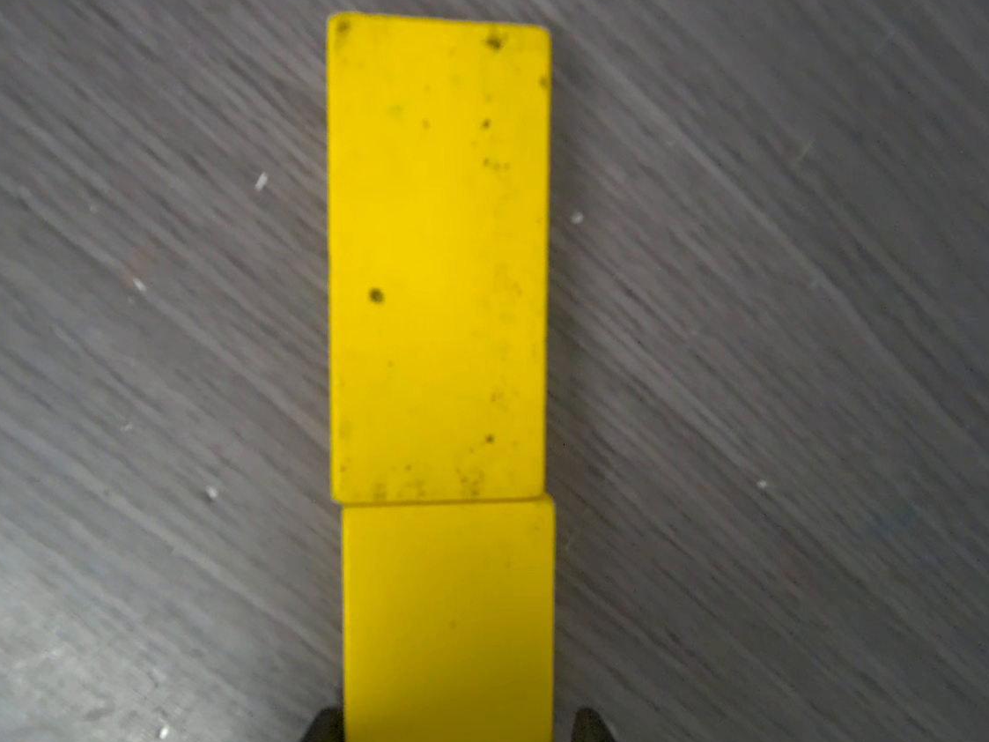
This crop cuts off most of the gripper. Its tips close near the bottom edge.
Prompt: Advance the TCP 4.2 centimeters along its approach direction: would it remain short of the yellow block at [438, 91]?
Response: No

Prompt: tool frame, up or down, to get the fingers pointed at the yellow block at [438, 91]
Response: Up

